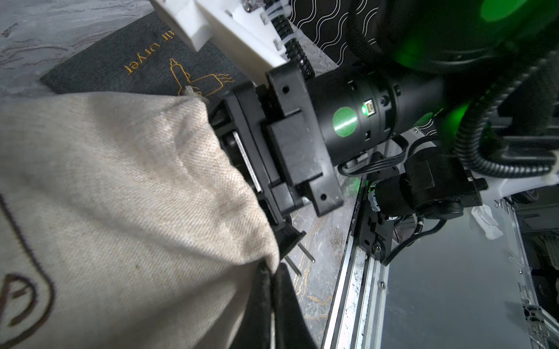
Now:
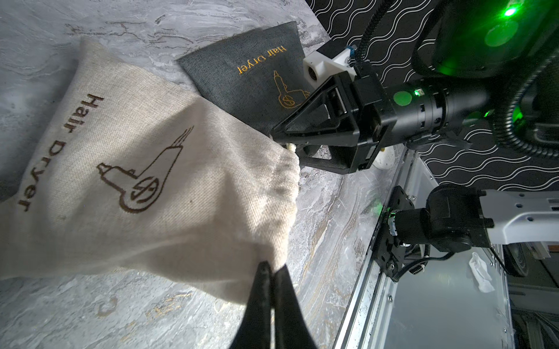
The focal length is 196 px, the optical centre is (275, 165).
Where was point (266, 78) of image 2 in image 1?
[160, 72]
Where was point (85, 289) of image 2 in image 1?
out of view
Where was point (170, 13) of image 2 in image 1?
[25, 19]
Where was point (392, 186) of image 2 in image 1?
[369, 155]
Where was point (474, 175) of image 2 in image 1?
hidden
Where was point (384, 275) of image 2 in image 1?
[372, 259]
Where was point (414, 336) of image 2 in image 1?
[417, 317]
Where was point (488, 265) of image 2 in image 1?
[493, 207]
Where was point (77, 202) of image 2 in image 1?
out of view
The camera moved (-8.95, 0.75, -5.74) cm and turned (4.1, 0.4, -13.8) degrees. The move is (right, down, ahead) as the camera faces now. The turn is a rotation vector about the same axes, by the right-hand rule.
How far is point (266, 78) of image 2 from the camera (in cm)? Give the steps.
Match in image 1: (160, 72)
Lens distortion: small, but non-square pixels can throw off triangulation
Depth by eye ~ 27.9 cm
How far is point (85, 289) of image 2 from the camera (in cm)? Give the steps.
Match in image 1: out of view, so can't triangulate
Depth by eye ~ 16.9 cm
